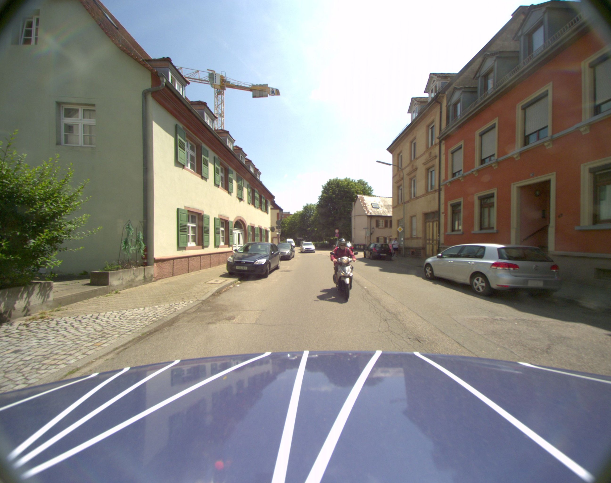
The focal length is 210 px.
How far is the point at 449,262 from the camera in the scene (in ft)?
24.1

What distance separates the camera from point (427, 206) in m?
16.1

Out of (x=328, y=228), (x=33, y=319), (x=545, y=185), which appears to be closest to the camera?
(x=33, y=319)

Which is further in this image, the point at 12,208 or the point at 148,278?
the point at 148,278

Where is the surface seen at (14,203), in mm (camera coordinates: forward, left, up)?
(3679, 5018, 698)

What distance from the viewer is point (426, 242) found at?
659 inches

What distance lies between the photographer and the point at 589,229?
6.78 metres

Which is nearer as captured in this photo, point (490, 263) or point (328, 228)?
point (490, 263)

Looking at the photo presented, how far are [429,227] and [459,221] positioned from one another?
11.1 feet

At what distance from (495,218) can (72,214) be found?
15.1 metres

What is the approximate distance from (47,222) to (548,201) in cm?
1612

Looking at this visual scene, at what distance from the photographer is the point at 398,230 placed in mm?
19471

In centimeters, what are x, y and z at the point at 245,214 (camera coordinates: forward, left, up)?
(1705, 483, 233)

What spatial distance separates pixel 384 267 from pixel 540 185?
7657 mm

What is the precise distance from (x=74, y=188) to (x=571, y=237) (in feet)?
54.6

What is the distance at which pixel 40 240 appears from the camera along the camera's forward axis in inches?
160

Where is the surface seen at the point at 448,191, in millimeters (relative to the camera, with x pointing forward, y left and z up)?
(13771, -9107, 3339)

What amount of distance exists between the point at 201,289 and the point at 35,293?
3410 millimetres

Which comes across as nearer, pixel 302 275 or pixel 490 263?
pixel 490 263

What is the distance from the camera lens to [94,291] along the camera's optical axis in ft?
18.5

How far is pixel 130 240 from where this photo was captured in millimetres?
7151

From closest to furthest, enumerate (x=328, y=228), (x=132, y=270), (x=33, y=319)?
(x=33, y=319), (x=132, y=270), (x=328, y=228)

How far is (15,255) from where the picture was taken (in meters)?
3.83
